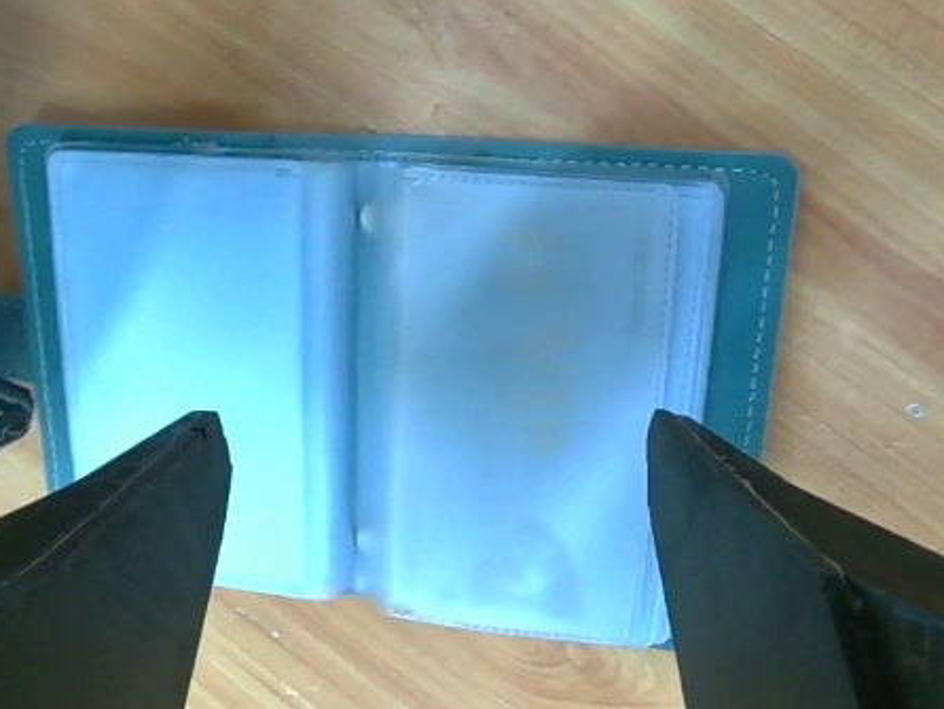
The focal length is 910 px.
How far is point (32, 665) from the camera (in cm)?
8.0
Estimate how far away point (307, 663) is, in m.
0.221
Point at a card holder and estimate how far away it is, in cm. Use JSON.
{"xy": [434, 305], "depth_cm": 17.8}
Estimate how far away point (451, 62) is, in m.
0.176
